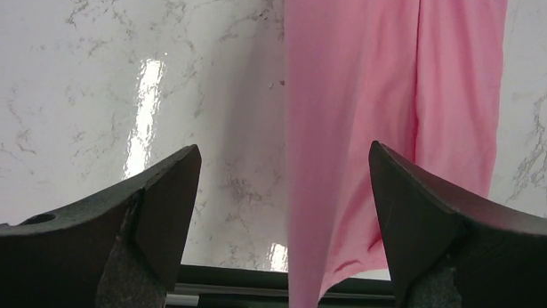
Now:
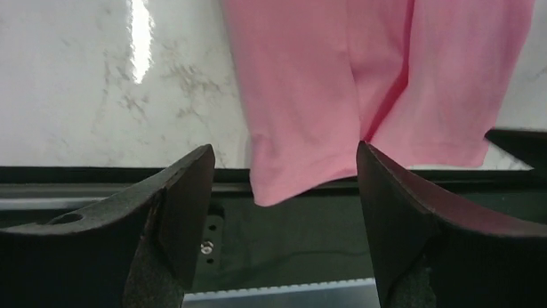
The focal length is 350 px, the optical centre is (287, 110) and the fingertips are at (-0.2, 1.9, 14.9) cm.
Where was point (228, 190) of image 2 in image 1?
[255, 294]
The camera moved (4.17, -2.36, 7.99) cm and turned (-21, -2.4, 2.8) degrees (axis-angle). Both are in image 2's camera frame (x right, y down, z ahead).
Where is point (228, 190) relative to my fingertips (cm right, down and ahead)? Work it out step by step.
In image 1: (255, 294)
Lens distortion: small
Corrected for the turn = (255, 294) rotated by (21, 2.4, -2.8) degrees = (278, 152)
Shift in x = 278 − 228 = 50 px
Pixels from centre = 278 − 287 = -9 px
Depth = (focal length × move right − pixels from centre × move ahead) ÷ shift = (350 × 4.17 − (-9) × 7.99) ÷ 50 = (1459.5 − (-71.91)) ÷ 50 = 1531.41 ÷ 50 = 30.6 cm
Right of the camera = (x − centre x) × depth ÷ focal length = (228 − 287) × 30.6 ÷ 350 = -5.2 cm
Down from the camera = (y − centre y) × depth ÷ focal length = (190 − 110) × 30.6 ÷ 350 = 7.0 cm
Offset = (right, down, depth) − fingertips = (-5.2, 7.0, 30.6) − (-0.2, 1.9, 14.9) = (-5.0, 5.1, 15.7) cm
Would the fingertips close on that exact spot? no
